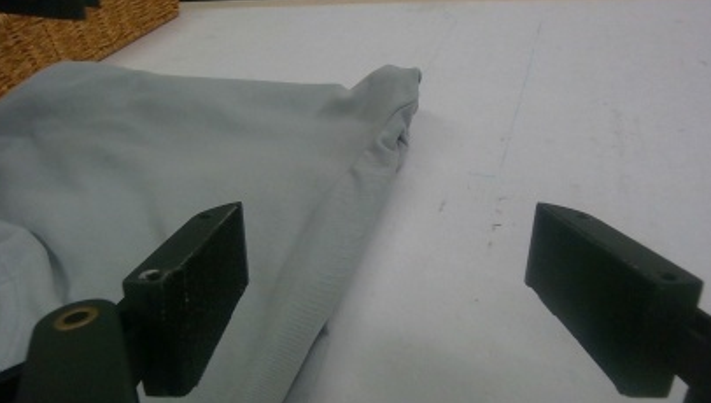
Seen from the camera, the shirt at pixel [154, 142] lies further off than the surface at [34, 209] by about 2 inches.
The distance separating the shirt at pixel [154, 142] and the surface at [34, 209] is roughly 3 inches.
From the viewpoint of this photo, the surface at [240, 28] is 17 inches away.
